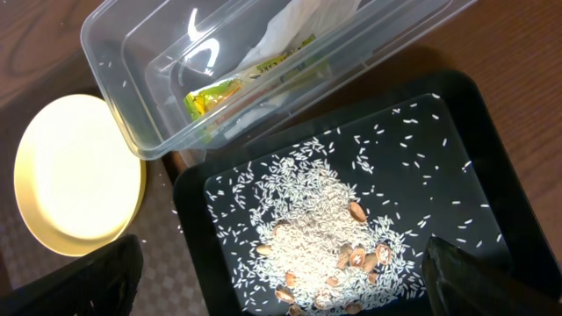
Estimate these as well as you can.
the yellow plate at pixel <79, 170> forward offset from the fingertips along the gripper's axis = 23.3 centimeters
the black tray at pixel <448, 83> horizontal offset from tool tip = right by 13.4 centimeters
hand lateral shift for the yellow plate = left by 24.4 centimeters
